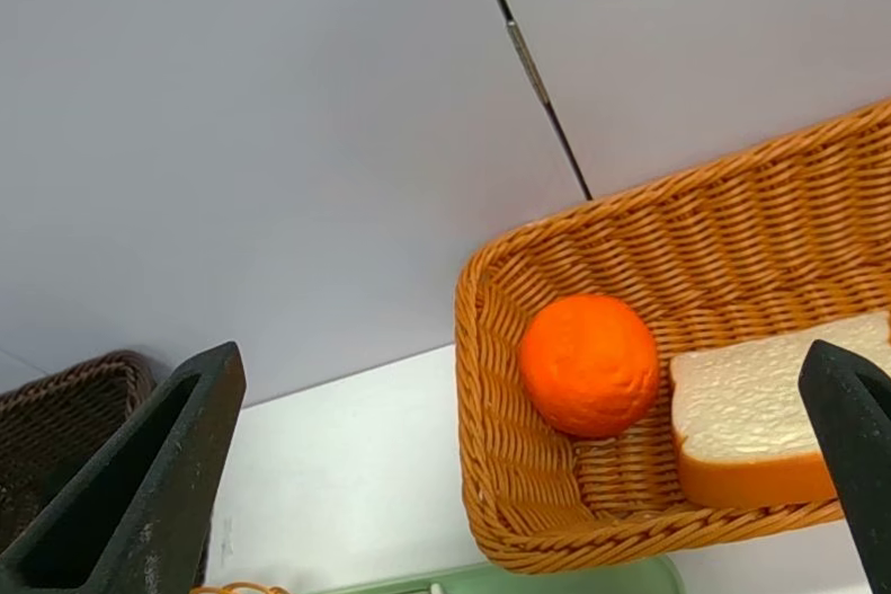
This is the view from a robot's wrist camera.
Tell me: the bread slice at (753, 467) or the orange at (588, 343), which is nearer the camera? The bread slice.
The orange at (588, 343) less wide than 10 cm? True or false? True.
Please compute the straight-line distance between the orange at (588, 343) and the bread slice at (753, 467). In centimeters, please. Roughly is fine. 11 cm.
